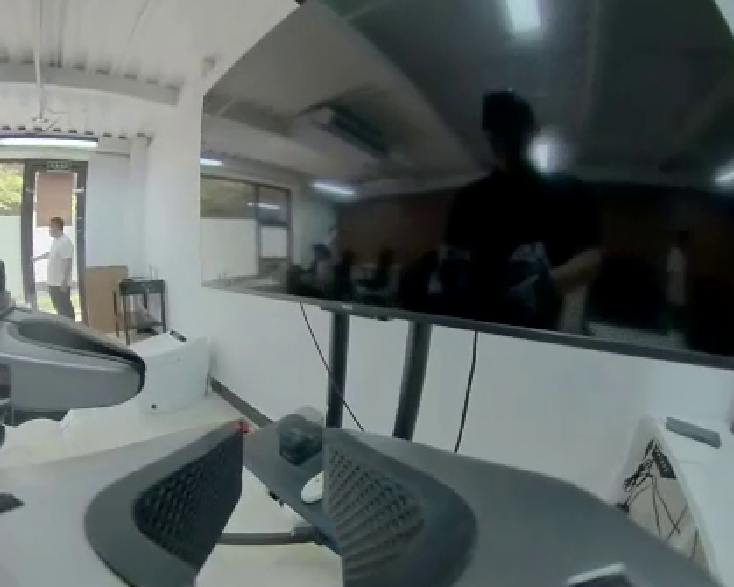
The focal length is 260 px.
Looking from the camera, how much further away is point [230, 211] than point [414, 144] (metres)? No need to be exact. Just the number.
0.26
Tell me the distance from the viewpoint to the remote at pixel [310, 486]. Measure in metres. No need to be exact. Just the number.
0.47
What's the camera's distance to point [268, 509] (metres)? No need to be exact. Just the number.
0.92
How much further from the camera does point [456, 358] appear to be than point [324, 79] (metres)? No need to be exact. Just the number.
0.46
